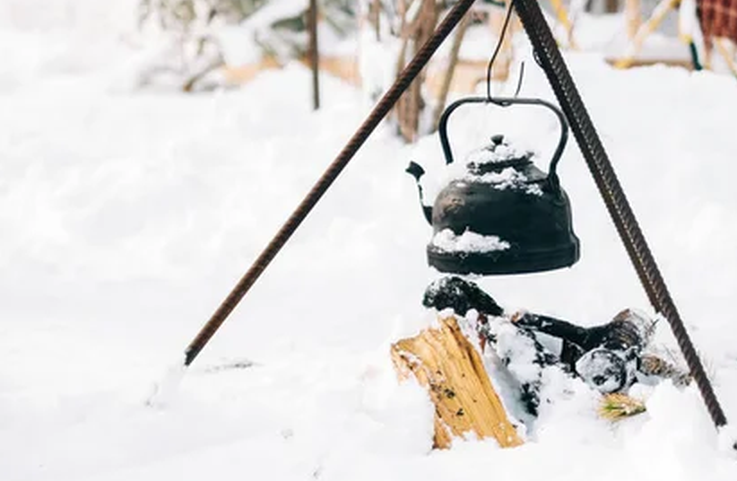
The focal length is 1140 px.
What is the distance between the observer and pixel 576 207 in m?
5.42

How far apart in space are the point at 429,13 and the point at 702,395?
3901 mm

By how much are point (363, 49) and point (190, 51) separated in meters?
4.90

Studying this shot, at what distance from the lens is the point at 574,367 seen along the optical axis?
337cm

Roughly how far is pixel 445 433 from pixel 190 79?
8.12 m

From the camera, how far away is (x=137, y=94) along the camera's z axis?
1047cm

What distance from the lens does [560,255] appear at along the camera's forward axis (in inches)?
121

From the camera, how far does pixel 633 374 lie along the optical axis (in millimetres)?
3325

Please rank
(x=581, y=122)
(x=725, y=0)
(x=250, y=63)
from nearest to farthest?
(x=581, y=122)
(x=725, y=0)
(x=250, y=63)

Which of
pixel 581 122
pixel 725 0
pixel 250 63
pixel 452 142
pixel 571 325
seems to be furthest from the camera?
pixel 250 63

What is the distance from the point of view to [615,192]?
9.39ft

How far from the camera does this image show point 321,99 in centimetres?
880

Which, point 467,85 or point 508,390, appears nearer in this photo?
point 508,390

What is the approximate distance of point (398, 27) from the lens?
675cm

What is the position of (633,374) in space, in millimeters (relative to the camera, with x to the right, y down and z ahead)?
(769, 387, 3325)

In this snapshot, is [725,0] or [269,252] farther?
[725,0]

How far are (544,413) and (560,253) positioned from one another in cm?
45

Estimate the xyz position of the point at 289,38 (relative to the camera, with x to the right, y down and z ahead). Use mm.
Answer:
(-746, -1907, 10743)

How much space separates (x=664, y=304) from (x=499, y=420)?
536 mm

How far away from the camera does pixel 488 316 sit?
355cm

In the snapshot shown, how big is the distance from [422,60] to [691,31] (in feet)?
17.9

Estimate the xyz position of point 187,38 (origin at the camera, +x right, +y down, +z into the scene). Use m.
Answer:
(-1.77, -1.97, 11.05)

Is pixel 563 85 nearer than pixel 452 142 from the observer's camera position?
Yes
